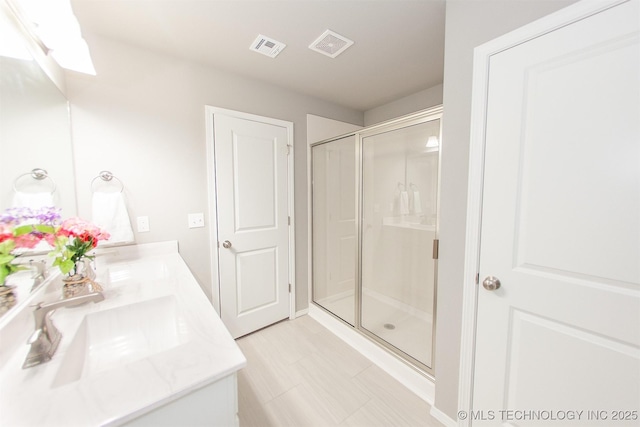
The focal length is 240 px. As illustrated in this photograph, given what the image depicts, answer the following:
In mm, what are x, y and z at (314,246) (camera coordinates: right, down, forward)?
(-60, 362, 2602)

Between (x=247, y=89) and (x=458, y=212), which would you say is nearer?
(x=458, y=212)

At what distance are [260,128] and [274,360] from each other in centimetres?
196

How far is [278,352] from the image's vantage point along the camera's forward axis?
197 centimetres

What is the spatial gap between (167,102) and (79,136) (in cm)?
57

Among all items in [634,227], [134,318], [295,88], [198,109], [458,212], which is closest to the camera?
[634,227]

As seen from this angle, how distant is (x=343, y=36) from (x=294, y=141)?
102 centimetres

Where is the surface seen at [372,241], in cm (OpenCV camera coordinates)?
(53, 29, 242)

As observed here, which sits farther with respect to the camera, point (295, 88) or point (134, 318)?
point (295, 88)

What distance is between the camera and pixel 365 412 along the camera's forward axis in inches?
56.1

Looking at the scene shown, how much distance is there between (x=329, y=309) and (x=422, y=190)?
4.91 ft

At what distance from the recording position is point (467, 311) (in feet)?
3.91

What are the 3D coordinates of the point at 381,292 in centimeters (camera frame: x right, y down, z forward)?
(66, 85, 255)

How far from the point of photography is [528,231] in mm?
1007

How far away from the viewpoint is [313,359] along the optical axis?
188cm

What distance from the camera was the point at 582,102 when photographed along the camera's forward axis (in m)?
0.86

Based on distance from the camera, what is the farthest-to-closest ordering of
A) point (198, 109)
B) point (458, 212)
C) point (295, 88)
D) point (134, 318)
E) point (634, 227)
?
point (295, 88), point (198, 109), point (458, 212), point (134, 318), point (634, 227)

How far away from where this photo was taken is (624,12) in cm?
78

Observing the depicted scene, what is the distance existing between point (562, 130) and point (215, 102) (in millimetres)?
2138

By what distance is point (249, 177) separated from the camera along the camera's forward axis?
213cm

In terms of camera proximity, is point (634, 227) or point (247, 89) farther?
point (247, 89)

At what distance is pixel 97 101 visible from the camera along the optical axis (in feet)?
4.99

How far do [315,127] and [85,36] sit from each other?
1773 millimetres
